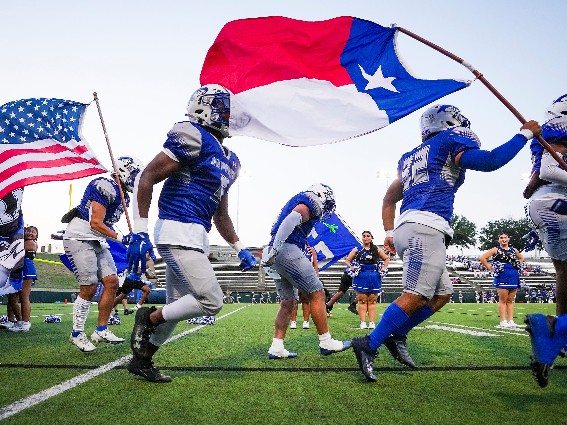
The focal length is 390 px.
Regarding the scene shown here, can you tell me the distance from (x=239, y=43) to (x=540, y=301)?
36981 millimetres

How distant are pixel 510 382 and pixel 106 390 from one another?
9.84 ft

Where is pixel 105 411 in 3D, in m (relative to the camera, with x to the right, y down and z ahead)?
(-1.04, 1.17, 2.31)

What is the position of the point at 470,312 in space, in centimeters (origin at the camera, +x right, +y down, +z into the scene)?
(682, 365, 1399)

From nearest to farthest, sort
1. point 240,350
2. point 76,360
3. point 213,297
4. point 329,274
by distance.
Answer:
point 213,297 < point 76,360 < point 240,350 < point 329,274

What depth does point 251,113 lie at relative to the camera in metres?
4.09

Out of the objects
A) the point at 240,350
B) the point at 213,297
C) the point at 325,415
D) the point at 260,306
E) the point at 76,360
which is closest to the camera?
the point at 325,415

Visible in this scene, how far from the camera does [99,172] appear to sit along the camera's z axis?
6.47m

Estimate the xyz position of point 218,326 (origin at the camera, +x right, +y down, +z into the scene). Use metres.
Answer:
(-1.39, 2.43, 8.34)

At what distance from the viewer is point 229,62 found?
440cm

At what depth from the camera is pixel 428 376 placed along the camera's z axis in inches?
125

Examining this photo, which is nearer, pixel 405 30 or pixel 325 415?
pixel 325 415

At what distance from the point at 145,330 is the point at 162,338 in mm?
152

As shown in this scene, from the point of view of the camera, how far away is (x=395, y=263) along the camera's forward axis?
2071 inches

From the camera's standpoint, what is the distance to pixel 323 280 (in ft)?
145

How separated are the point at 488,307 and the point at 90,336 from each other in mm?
18545

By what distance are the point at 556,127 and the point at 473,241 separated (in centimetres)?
7965

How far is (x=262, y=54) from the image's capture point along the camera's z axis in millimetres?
4461

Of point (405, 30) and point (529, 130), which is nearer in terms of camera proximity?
point (529, 130)

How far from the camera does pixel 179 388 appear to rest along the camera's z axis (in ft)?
9.42

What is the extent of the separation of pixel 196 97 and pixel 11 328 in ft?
21.1

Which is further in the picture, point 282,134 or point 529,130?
point 282,134

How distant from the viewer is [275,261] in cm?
441
